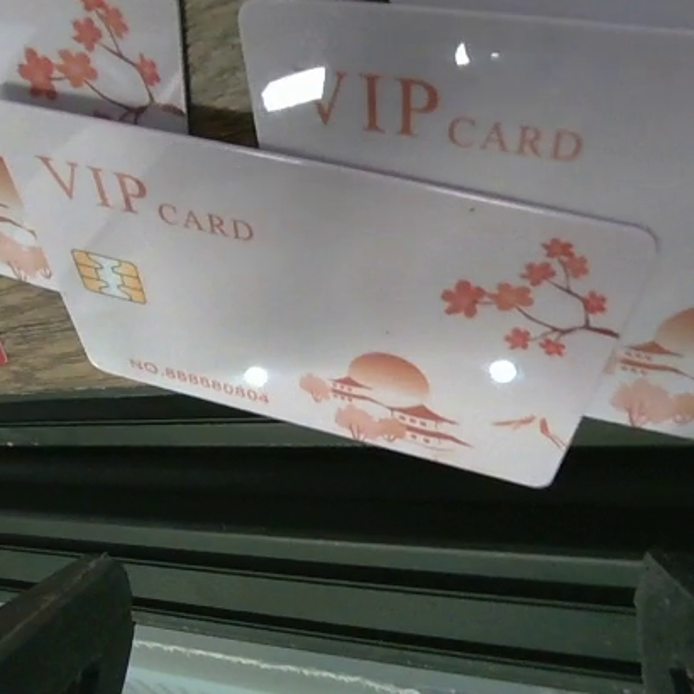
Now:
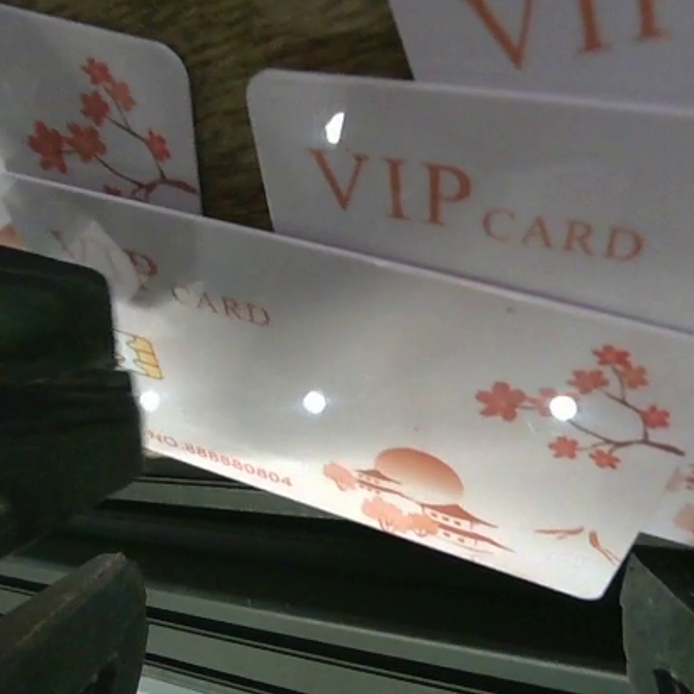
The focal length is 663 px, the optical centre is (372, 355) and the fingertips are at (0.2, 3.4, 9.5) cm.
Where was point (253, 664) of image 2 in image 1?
[225, 592]
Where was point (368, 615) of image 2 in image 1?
[339, 527]
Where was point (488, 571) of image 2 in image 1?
[449, 469]
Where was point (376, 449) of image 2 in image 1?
[350, 356]
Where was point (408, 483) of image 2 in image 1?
[379, 388]
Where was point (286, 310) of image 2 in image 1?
[270, 224]
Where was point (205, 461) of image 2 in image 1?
[185, 384]
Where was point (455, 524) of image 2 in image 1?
[421, 425]
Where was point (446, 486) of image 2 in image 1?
[413, 387]
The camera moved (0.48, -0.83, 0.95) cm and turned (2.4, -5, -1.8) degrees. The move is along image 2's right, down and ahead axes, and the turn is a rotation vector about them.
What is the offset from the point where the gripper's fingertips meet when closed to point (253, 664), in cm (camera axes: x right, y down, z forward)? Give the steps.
Same point in image 1: (225, 592)
Lens distortion: small
With the camera's turn undone = (225, 592) rotated by (-2.4, 5, 1.8) degrees = (275, 616)
Disparity in y = 616 - 664 = -48 px
Pixels from centre = 616 - 355 = 261 px
Depth = (focal length * move down - pixels from centre * move ahead) / disparity = (663 * (-0.83) - 261 * 0.95) / (-48) = (-550.29 - 247.95) / (-48) = -798.24 / (-48) = 16.6 cm
Right of the camera = (x - centre x) * depth / focal length = (253 - 372) * 16.6 / 663 = -3.0 cm
Down from the camera = (y - centre y) * depth / focal length = (664 - 355) * 16.6 / 663 = 7.7 cm
Offset = (right, down, depth) - fingertips = (-3.0, 7.7, 16.6) - (0.2, 3.4, 9.5) = (-3.2, 4.3, 7.1) cm
Is that point where the fingertips would close? no
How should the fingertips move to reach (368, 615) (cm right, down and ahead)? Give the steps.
Same point in image 1: (339, 527)
Lens distortion: small
With the camera's turn undone = (339, 527) rotated by (-2.4, 5, 1.8) degrees = (391, 557)
Disparity in y = 557 - 615 = -58 px
Pixels from centre = 557 - 355 = 202 px
Depth = (focal length * move down - pixels from centre * move ahead) / disparity = (663 * (-0.83) - 202 * 0.95) / (-58) = (-550.29 - 191.9) / (-58) = -742.19 / (-58) = 12.8 cm
Right of the camera = (x - centre x) * depth / focal length = (368 - 372) * 12.8 / 663 = -0.1 cm
Down from the camera = (y - centre y) * depth / focal length = (615 - 355) * 12.8 / 663 = 5.0 cm
Offset = (right, down, depth) - fingertips = (-0.1, 5.0, 12.8) - (0.2, 3.4, 9.5) = (-0.3, 1.6, 3.3) cm
Is that point where the fingertips would close? no
